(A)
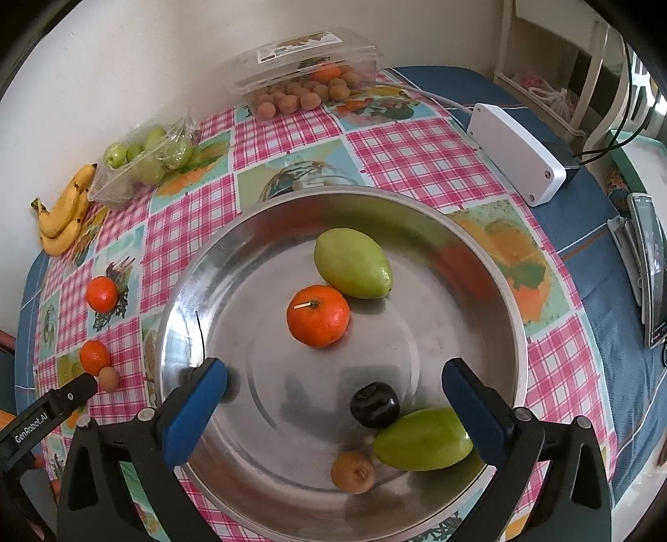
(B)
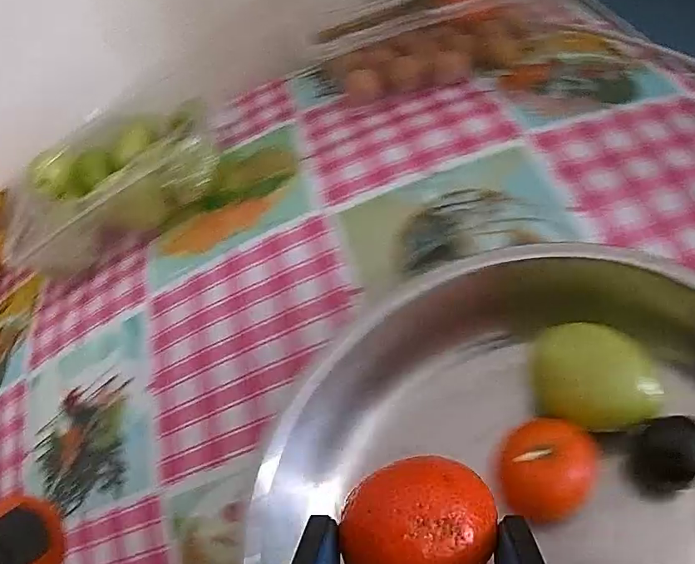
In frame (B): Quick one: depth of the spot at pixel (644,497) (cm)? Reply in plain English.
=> From where the picture was taken, the spot at pixel (644,497) is about 15.3 cm away.
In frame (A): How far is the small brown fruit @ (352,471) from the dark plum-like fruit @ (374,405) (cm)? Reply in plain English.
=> From the small brown fruit @ (352,471) to the dark plum-like fruit @ (374,405) it is 4.0 cm.
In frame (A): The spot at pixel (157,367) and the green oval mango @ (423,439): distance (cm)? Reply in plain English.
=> As the crow flies, the spot at pixel (157,367) to the green oval mango @ (423,439) is 16.8 cm.
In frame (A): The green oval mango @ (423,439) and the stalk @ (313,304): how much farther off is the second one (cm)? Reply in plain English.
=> The stalk @ (313,304) sits deeper in the scene than the green oval mango @ (423,439), by 3.6 cm.
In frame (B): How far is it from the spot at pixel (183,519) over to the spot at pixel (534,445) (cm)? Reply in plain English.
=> The distance separating the spot at pixel (183,519) and the spot at pixel (534,445) is roughly 16.4 cm.
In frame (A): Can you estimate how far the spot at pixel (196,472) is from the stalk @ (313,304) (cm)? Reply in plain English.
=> Measured point to point, the stalk @ (313,304) and the spot at pixel (196,472) are 13.2 cm apart.
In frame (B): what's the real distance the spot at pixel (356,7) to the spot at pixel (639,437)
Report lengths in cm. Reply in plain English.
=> A string stretched from the spot at pixel (356,7) to the spot at pixel (639,437) would measure 27.6 cm.
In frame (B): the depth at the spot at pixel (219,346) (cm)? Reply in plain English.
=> The range from the camera to the spot at pixel (219,346) is 26.3 cm.
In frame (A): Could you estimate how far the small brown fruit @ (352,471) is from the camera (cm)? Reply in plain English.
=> Measured from the camera, the small brown fruit @ (352,471) is 11.0 cm away.
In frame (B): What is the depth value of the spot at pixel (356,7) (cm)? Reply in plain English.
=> The spot at pixel (356,7) sits 28.2 cm from the camera.
